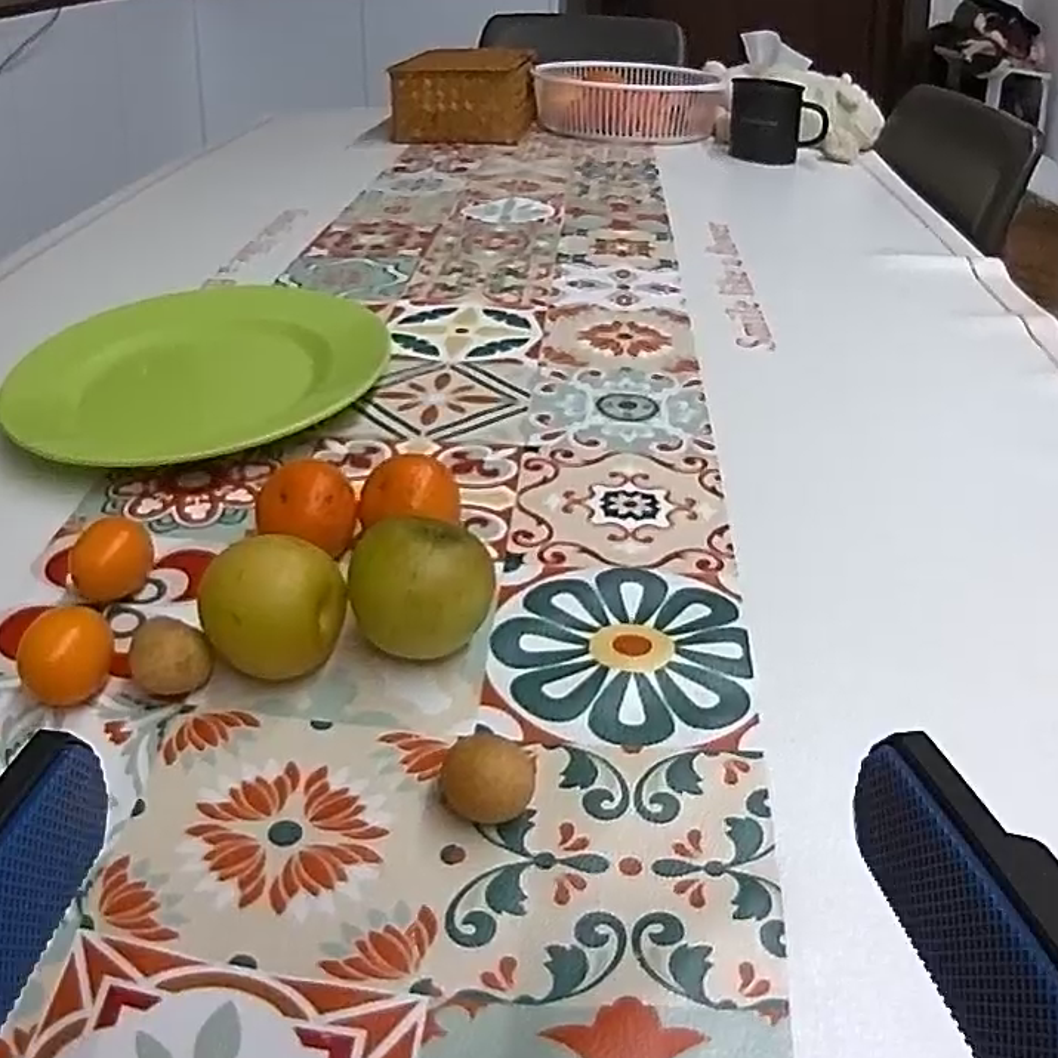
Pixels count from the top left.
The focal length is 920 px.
Operator: teleop here, will the big yellow-green fruit located at column 274, row 592 fit between the pads at 3.9 inches open? (yes/no)
Robot: Yes
Operator: Give me the range from the camera to the big yellow-green fruit located at column 274, row 592. Use inches. Digits only.
Robot: 11.0
Operator: Where along the depth axis is the green plate, counting from the camera in inches? Digits only.
Robot: 19.7
